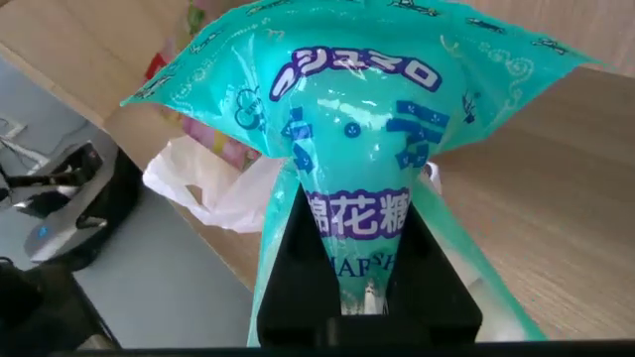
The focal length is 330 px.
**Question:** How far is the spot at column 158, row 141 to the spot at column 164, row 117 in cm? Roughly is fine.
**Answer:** ~8 cm

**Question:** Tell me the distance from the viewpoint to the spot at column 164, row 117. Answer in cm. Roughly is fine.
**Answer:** ~72 cm

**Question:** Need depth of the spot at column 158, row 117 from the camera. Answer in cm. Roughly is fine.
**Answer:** ~73 cm

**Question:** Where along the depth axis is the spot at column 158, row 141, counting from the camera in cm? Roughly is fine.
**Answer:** ~67 cm

